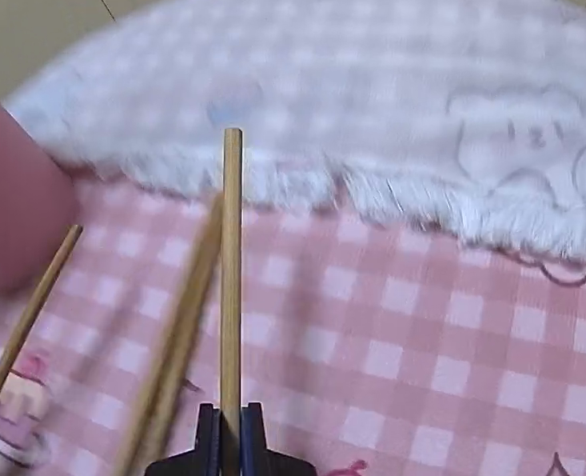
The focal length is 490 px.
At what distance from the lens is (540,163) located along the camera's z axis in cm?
18.6

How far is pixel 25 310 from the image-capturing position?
0.695 ft

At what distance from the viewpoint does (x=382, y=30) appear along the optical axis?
247 millimetres

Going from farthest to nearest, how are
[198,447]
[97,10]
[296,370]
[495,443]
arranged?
[97,10]
[296,370]
[495,443]
[198,447]

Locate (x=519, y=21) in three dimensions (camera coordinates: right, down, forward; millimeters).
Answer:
(125, -120, 231)

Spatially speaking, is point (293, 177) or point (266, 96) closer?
point (293, 177)

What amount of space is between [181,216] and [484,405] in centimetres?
14.7

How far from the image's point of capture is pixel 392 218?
189 millimetres

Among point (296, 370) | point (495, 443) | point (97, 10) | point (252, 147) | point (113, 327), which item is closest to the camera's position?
point (495, 443)

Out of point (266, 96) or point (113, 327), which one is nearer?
point (113, 327)

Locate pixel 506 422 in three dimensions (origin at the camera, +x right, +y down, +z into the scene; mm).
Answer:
(72, 58, 143)

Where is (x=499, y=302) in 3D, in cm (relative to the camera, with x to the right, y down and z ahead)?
(7.4, 2.1, 16.4)

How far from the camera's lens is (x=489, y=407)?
0.483ft

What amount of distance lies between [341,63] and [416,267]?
118 mm

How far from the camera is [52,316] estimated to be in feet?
0.675

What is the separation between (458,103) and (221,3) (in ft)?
0.579

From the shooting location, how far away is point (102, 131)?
0.845 feet

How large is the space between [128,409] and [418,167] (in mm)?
150

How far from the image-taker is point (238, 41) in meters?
0.272

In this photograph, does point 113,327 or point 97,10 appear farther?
point 97,10

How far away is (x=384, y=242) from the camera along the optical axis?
18.7cm

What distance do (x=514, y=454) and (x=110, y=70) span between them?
0.992ft

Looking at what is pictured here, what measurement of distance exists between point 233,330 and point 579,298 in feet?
0.408
